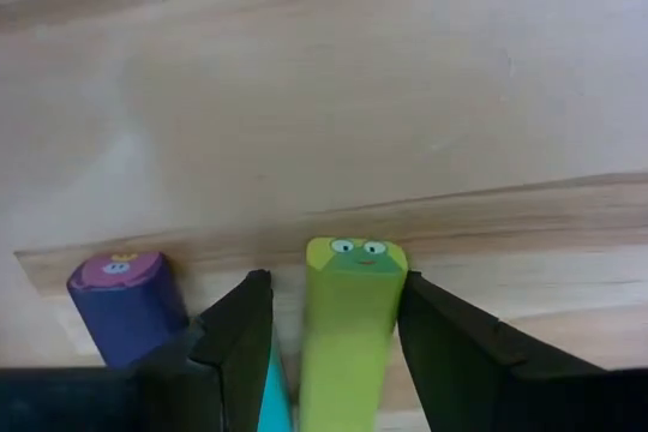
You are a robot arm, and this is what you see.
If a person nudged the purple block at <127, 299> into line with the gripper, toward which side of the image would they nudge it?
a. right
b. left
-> a
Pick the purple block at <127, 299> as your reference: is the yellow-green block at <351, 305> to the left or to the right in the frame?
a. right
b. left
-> a
